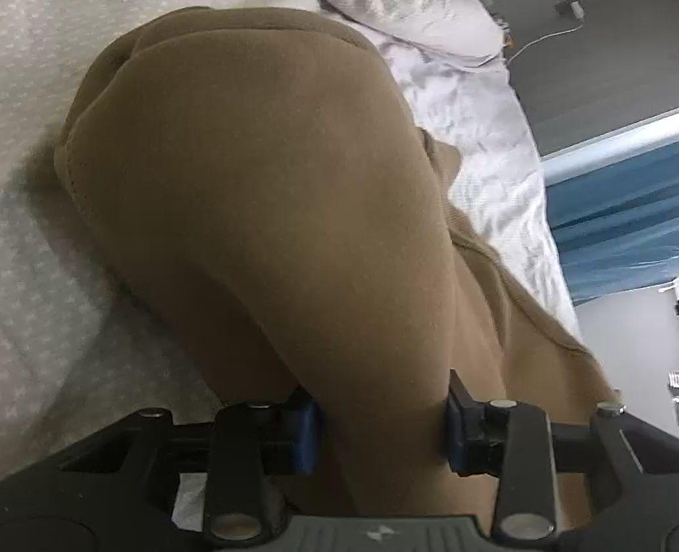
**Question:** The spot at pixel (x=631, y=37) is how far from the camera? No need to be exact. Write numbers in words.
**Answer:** one hundred twenty-eight centimetres

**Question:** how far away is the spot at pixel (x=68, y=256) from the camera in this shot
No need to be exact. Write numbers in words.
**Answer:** sixteen centimetres

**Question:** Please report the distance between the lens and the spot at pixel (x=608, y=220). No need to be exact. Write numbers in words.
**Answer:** two hundred five centimetres

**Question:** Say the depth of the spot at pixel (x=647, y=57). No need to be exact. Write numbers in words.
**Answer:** one hundred twenty-six centimetres

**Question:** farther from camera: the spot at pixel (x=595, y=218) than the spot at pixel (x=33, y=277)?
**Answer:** yes

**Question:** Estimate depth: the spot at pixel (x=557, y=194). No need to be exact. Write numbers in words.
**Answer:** two hundred fourteen centimetres

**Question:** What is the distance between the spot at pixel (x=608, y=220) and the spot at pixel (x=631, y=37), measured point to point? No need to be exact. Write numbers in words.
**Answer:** ninety-nine centimetres

